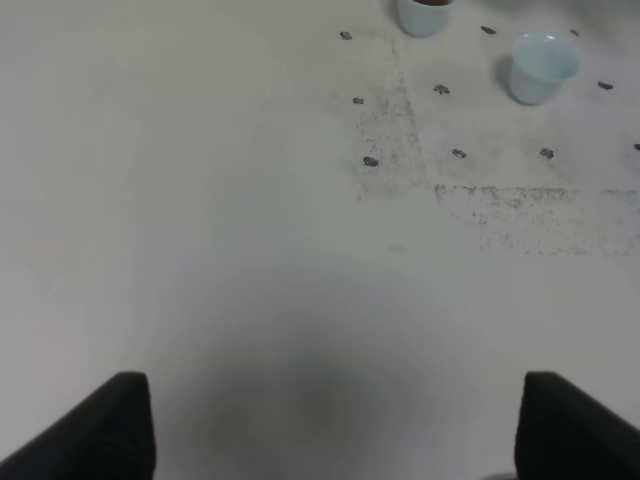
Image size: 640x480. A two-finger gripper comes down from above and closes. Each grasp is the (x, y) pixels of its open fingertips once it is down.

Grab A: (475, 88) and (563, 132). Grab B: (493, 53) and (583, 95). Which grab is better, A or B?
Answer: B

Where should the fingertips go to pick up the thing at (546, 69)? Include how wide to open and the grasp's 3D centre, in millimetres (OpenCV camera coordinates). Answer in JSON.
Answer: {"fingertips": [[491, 62], [578, 101]], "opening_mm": 78, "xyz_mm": [174, -135, 510]}

